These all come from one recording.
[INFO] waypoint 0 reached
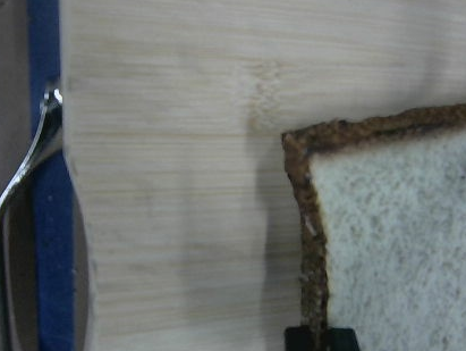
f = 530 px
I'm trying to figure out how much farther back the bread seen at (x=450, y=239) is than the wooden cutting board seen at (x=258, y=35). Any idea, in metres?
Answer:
0.021
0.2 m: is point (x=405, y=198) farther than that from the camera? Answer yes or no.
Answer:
no
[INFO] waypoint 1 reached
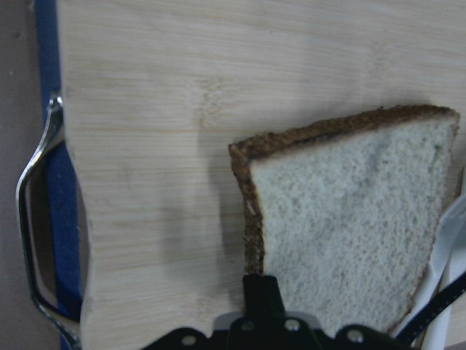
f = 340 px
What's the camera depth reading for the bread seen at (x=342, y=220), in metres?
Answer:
0.152
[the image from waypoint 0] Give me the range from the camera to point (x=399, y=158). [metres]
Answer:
0.140
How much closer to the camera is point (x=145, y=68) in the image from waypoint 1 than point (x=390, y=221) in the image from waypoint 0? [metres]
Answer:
0.032
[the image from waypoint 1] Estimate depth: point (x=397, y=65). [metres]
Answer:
0.149
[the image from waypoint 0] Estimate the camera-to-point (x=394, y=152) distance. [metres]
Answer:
0.139
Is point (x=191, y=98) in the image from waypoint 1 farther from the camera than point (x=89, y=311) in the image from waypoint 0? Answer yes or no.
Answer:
no
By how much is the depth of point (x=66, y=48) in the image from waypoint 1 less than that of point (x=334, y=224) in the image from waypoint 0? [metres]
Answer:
0.035
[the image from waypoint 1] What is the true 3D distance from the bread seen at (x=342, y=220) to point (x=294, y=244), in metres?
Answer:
0.026
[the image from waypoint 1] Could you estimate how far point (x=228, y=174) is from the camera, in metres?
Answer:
0.138
